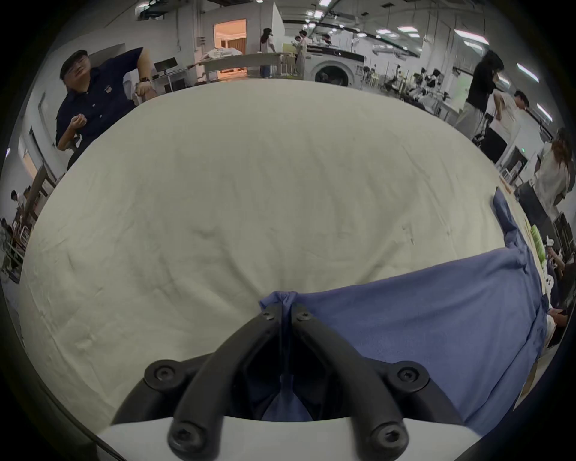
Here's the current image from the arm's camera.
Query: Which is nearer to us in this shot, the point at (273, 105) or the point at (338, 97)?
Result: point at (273, 105)
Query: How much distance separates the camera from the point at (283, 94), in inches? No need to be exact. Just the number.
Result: 13
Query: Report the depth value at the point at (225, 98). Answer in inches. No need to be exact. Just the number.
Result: 13
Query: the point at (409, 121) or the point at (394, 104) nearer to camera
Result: point at (409, 121)
